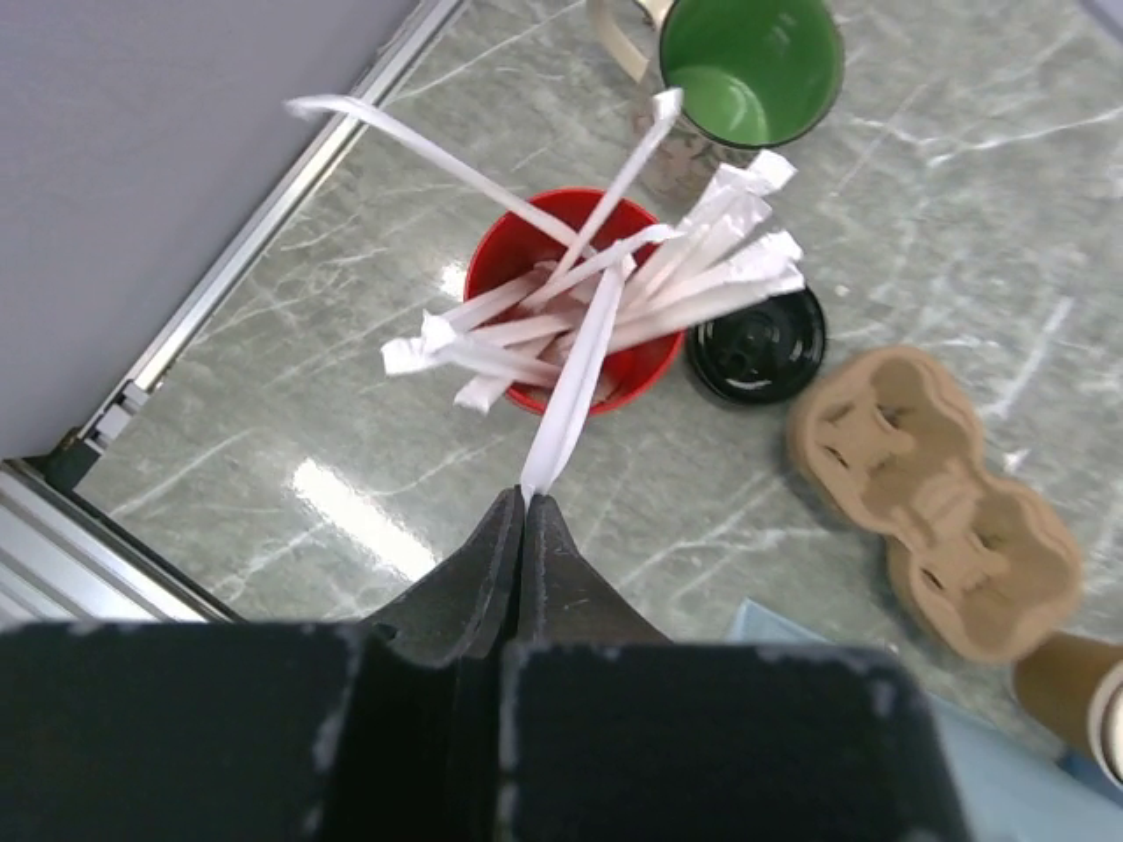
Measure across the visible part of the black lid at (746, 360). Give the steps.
Actual size ≈ 8.8 cm
Endpoints: (698, 378), (825, 331)
Size in pixels = √((825 - 698)² + (378 - 331)²) = 135 px
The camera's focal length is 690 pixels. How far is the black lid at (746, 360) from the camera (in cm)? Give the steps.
Distance = focal length · actual size / size in pixels = 690 · 8.8 / 135 = 45.0 cm
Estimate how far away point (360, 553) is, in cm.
46.3
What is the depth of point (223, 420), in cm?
45.7
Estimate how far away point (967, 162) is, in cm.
49.2
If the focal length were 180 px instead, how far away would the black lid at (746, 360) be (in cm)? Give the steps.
Distance = focal length · actual size / size in pixels = 180 · 8.8 / 135 = 11.7 cm
